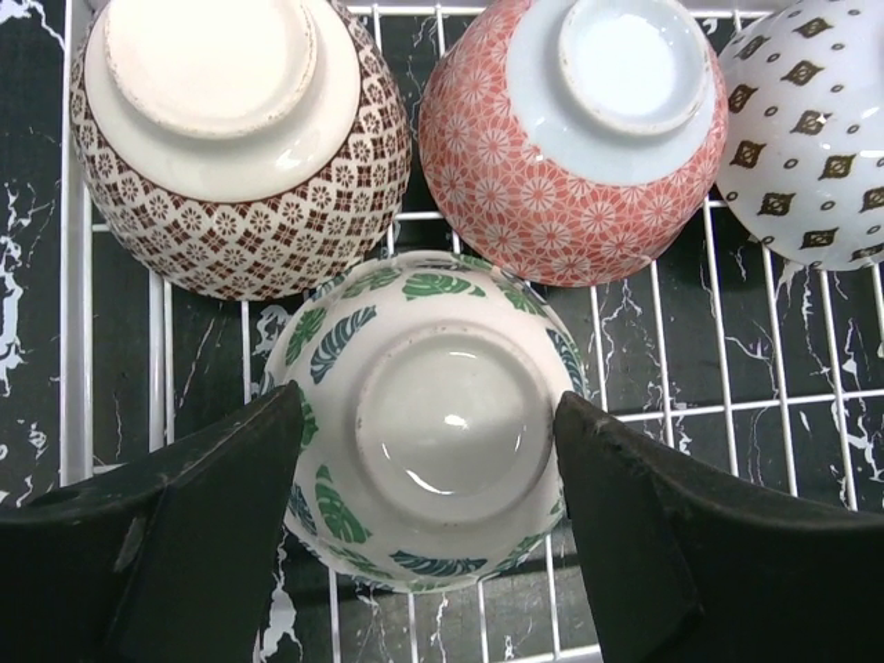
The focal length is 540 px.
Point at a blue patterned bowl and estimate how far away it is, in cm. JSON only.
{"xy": [431, 365], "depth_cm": 13.9}
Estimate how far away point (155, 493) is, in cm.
7.7
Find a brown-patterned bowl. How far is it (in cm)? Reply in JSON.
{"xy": [243, 141], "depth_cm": 14.2}
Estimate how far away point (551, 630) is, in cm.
24.1
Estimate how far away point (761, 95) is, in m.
0.198
